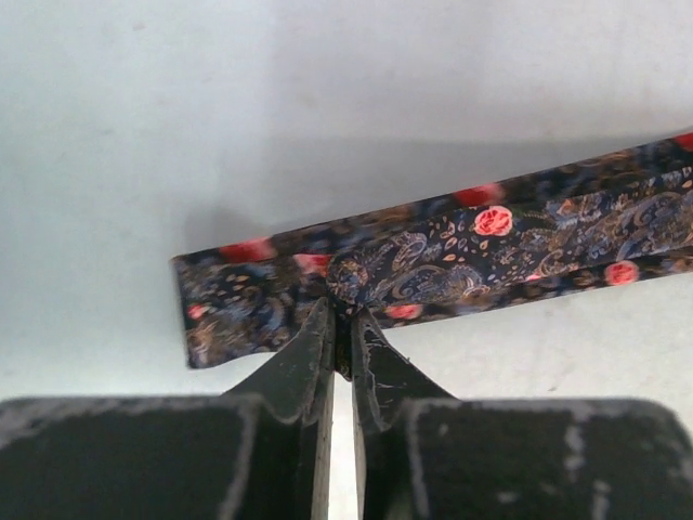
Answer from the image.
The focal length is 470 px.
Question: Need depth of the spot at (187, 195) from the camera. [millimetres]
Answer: 170

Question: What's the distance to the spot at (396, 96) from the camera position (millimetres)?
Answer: 170

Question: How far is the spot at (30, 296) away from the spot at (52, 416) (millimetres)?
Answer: 166

